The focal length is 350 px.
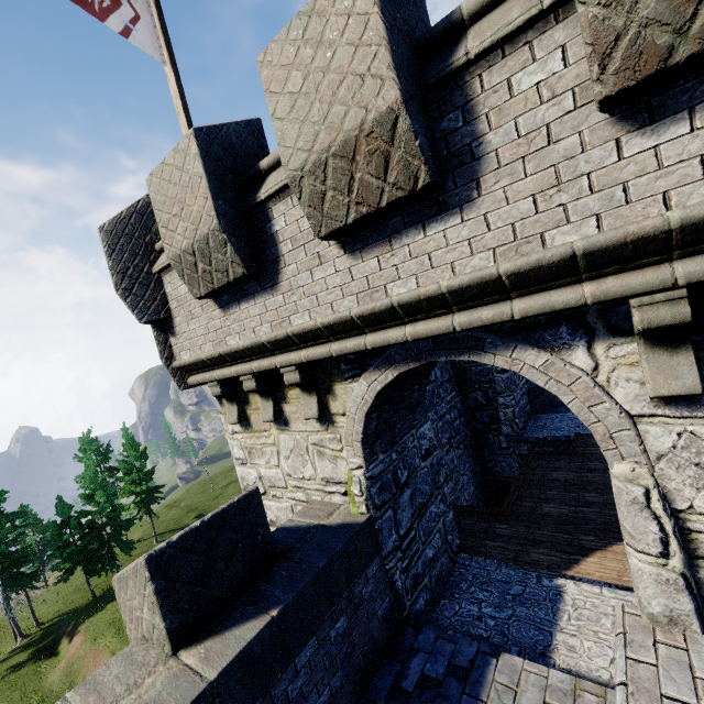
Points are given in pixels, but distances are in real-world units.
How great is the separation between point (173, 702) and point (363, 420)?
10.2 feet

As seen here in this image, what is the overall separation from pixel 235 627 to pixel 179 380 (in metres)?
4.33

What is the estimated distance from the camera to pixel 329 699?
12.6 feet

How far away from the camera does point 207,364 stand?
19.7 ft

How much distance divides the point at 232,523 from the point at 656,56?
5.15 meters

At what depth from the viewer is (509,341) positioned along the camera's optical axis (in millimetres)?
3471

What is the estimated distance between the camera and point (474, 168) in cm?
297

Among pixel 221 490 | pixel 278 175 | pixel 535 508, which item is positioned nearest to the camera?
pixel 278 175

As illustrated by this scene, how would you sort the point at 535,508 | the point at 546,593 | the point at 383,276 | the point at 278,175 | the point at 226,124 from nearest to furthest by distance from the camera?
the point at 383,276 < the point at 278,175 < the point at 226,124 < the point at 546,593 < the point at 535,508

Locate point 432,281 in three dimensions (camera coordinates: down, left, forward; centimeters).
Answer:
(-68, -77, 337)

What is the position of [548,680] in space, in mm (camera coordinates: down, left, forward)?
(3593, -2148, 3852)

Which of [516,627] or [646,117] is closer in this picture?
[646,117]

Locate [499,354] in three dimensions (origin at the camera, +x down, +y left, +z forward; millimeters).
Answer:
(28, -1486, 3535)

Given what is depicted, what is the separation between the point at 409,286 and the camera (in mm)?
3521

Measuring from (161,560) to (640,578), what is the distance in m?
4.38

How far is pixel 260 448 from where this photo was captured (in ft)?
20.8

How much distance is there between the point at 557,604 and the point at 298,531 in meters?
4.01

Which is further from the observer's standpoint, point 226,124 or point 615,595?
point 615,595

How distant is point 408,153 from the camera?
288cm

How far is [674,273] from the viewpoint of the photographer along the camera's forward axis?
243 cm

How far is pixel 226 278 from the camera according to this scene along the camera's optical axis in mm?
4723

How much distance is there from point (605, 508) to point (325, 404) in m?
6.21

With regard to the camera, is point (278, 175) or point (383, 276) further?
point (278, 175)
